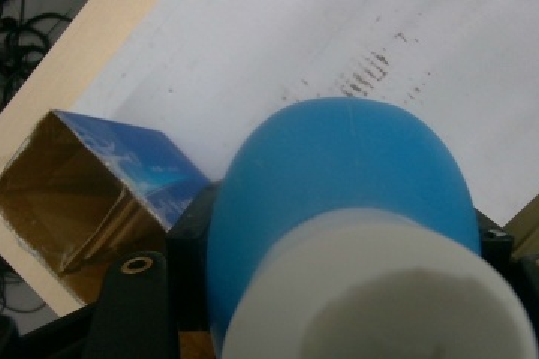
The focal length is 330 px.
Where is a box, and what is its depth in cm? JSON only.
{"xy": [98, 186], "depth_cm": 39.7}
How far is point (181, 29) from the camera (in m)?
0.415
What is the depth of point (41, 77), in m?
0.463
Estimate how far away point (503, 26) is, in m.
0.369
